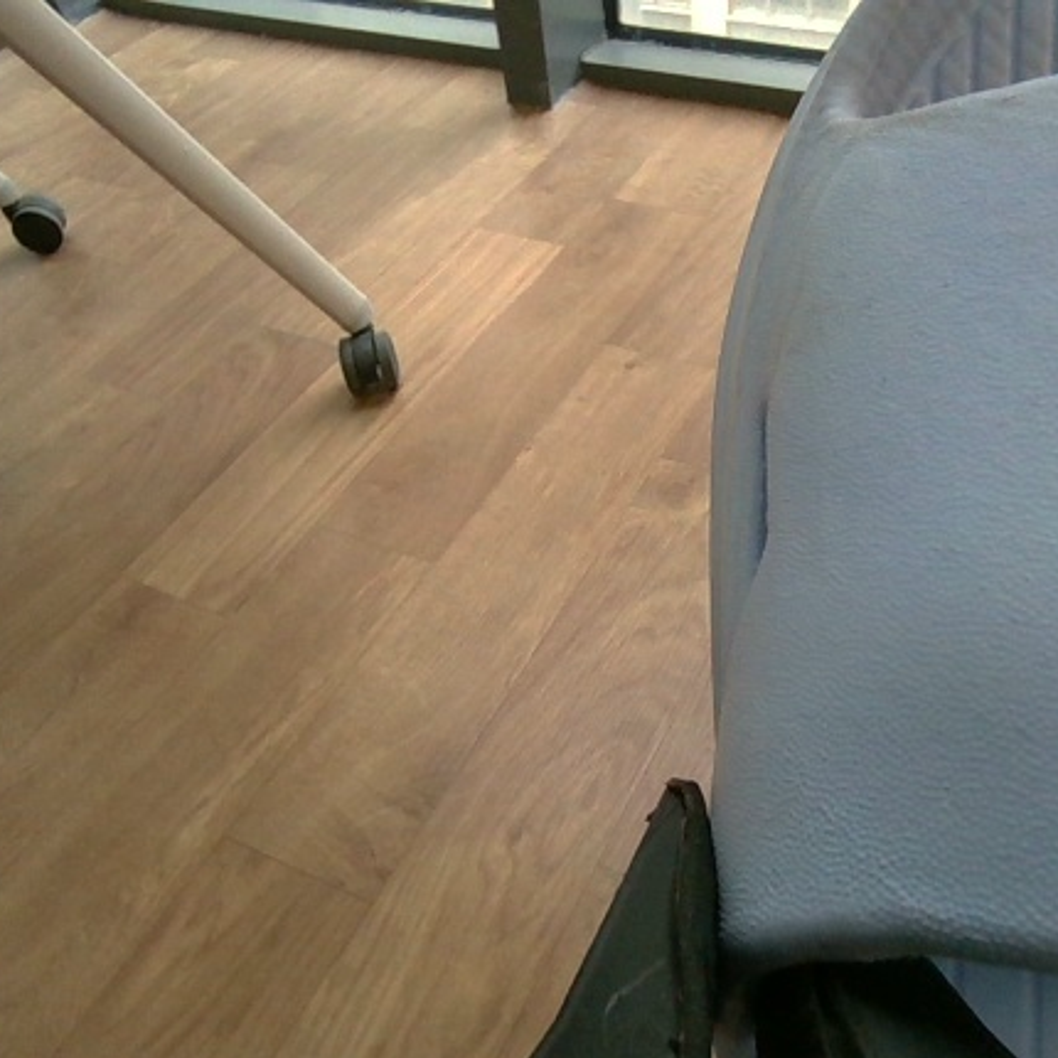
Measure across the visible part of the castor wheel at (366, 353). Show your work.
Actual size: about 5.4 cm
Edge pixels: (361, 330), (377, 394)
Apparent size = sqrt((377 - 361)^2 + (394 - 330)^2) = 66 px
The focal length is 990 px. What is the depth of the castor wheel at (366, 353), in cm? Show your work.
Distance = focal length * actual size / apparent size = 990 * 5.4 / 66 = 81.0 cm
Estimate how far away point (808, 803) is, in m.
0.071
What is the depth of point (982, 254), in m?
0.092
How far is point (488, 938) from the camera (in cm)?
54.3
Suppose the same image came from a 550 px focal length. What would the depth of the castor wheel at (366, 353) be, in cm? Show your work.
Distance = focal length * actual size / apparent size = 550 * 5.4 / 66 = 45.0 cm
